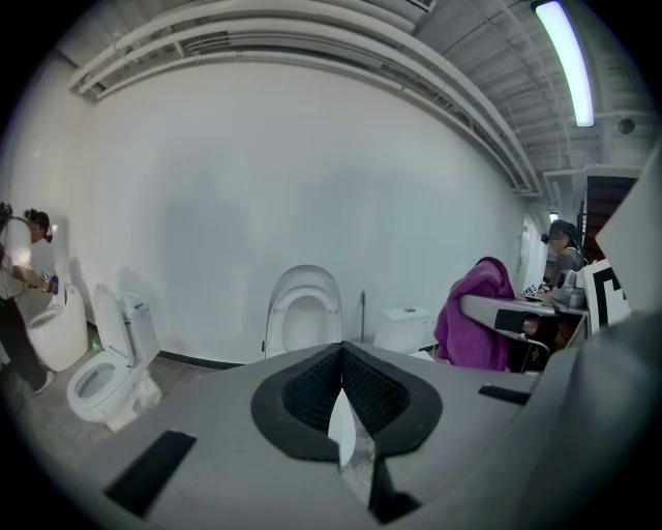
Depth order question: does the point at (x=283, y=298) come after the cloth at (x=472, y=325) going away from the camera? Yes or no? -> Yes
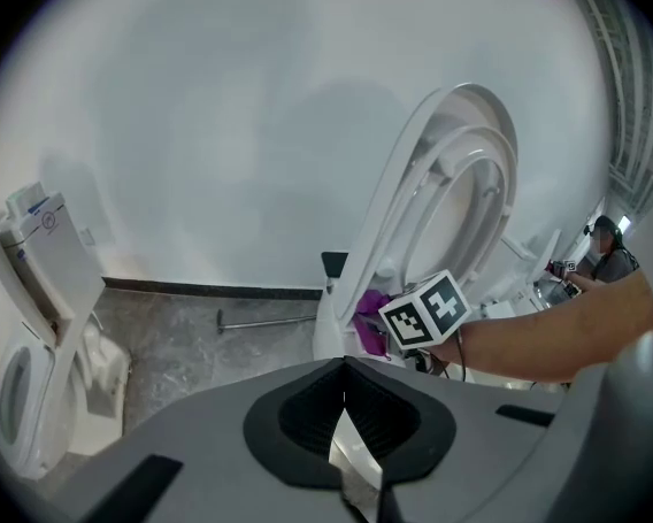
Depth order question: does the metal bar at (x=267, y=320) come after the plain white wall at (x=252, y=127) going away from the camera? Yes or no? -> Yes
